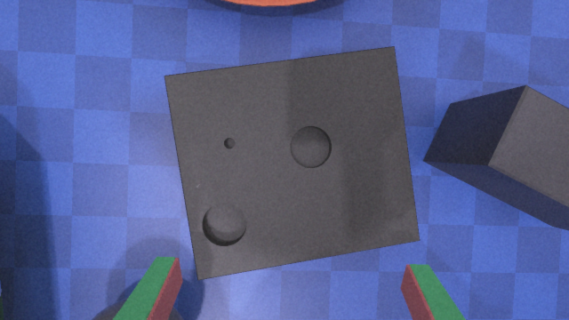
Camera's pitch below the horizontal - 85°
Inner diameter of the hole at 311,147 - 17 mm
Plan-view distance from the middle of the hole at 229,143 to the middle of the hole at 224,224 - 31 mm
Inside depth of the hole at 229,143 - 4 mm
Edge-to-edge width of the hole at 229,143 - 4 mm
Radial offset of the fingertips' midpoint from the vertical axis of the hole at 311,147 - 42 mm
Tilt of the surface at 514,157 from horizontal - 0°
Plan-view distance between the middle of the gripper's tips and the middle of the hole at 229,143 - 47 mm
